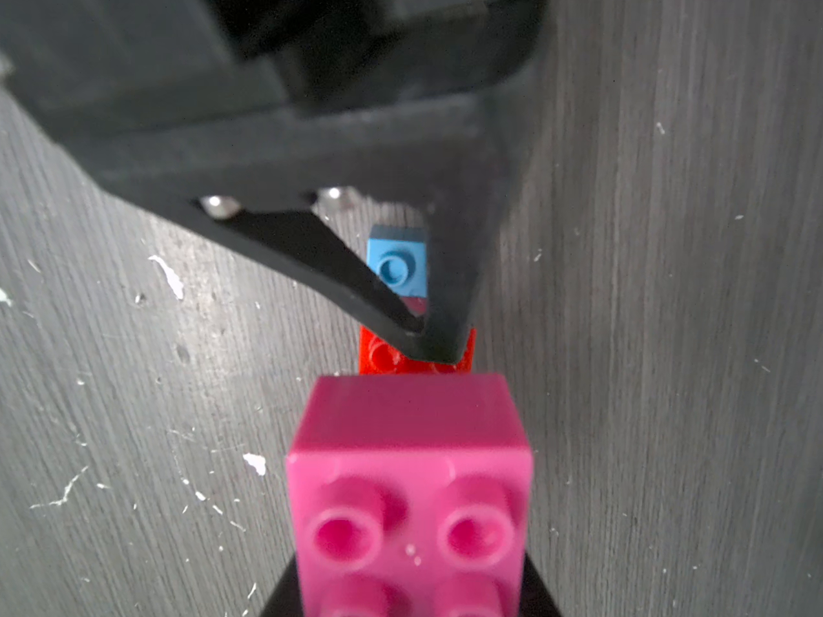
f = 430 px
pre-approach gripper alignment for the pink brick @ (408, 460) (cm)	0.3 left, then 4.4 up
